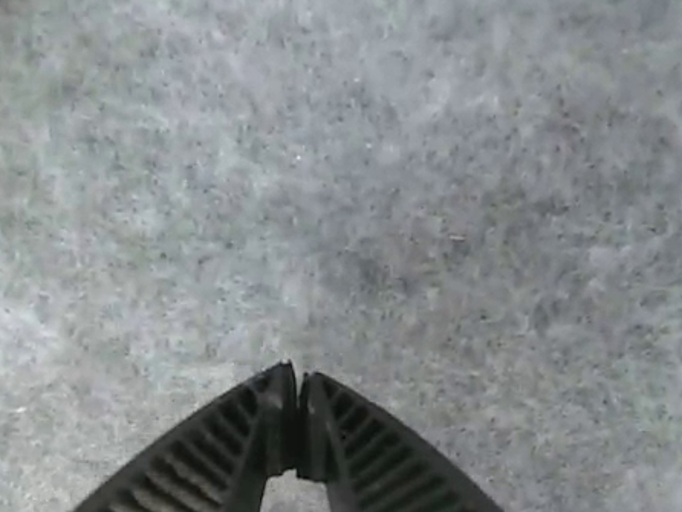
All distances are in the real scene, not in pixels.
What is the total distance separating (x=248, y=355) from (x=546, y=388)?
0.066 meters

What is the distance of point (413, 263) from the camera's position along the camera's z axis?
0.486ft

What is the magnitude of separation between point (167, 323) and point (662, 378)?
10.9 centimetres

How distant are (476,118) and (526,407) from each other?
0.064m

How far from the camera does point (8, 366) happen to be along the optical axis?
146 millimetres

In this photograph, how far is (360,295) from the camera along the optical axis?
0.148 meters

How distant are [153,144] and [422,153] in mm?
57

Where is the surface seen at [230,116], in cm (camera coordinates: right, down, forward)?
(-2.3, -2.9, 14.6)

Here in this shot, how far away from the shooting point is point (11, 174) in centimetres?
14.5

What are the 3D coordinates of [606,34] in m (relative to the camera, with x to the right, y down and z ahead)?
(0.056, -0.047, 0.148)

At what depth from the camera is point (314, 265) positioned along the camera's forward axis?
0.147m

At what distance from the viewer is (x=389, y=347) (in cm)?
14.9

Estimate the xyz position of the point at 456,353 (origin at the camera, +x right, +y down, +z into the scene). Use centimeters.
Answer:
(2.5, 2.1, 14.9)

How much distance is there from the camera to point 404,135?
14.7 centimetres

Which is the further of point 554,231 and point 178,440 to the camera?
point 554,231

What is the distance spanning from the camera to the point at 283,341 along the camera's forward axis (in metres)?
0.148

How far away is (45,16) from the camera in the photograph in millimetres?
144

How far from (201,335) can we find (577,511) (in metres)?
0.092

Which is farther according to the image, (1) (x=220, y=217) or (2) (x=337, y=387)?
(1) (x=220, y=217)
